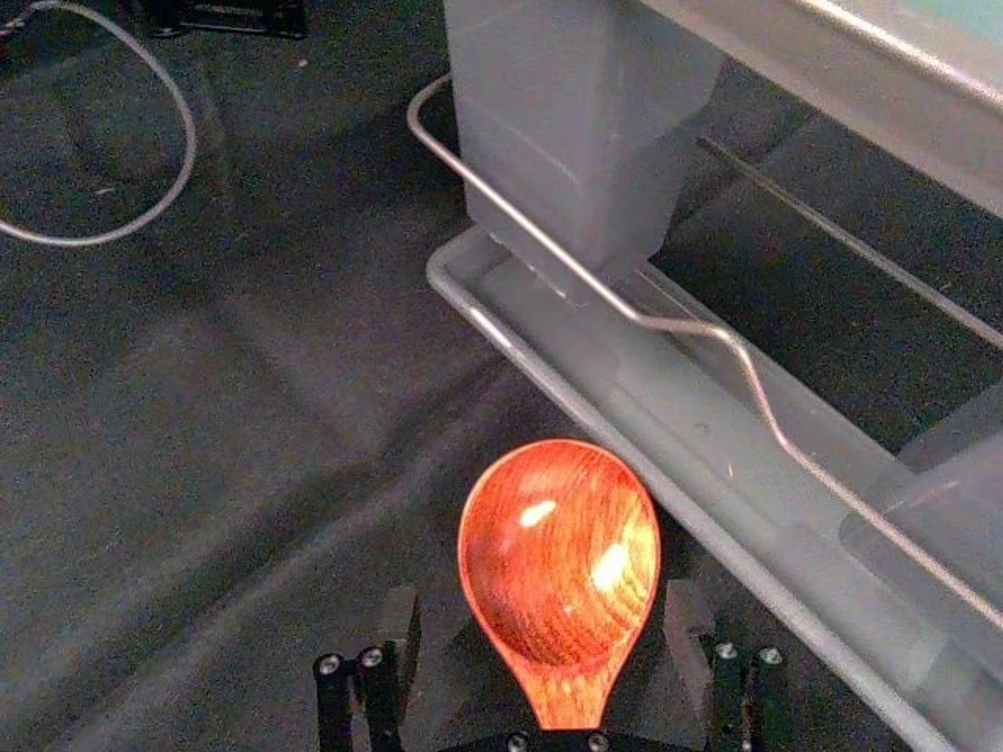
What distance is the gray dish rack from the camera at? roughly 205 mm
